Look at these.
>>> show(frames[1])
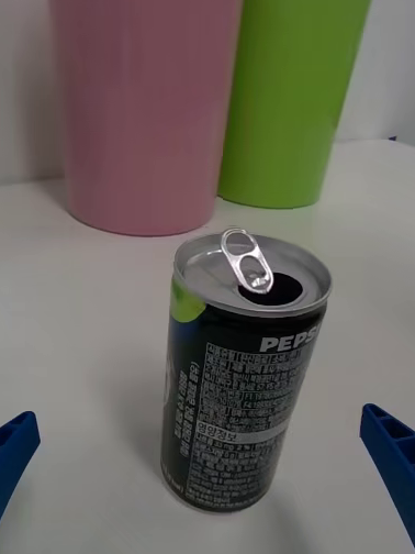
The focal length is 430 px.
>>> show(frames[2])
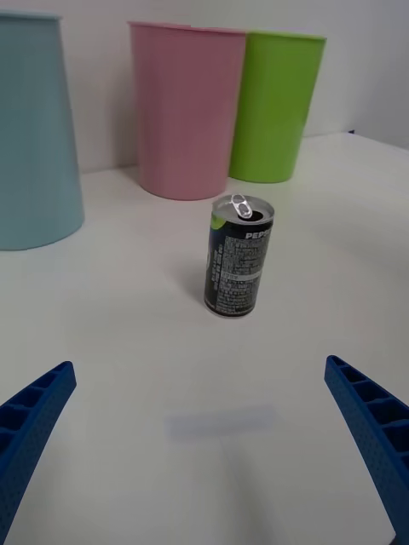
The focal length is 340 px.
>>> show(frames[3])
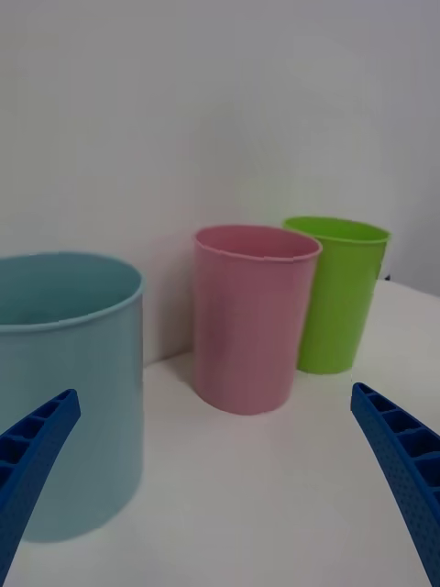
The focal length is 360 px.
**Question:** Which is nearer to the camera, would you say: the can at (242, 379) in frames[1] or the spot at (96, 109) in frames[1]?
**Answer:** The can at (242, 379) in frames[1].

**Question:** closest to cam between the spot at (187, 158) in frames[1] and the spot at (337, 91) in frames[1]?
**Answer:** The spot at (187, 158) in frames[1].

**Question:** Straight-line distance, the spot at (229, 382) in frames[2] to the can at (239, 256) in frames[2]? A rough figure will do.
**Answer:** About 10 cm.

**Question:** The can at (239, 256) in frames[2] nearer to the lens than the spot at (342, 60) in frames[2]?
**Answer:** Yep.

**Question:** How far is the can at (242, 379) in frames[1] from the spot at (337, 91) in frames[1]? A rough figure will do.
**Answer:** About 39 cm.

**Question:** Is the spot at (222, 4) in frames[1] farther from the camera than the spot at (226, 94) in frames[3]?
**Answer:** Nope.

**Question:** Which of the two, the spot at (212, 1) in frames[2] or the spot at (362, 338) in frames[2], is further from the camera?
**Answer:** The spot at (212, 1) in frames[2].

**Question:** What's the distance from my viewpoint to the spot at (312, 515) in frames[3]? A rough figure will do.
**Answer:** About 35 cm.

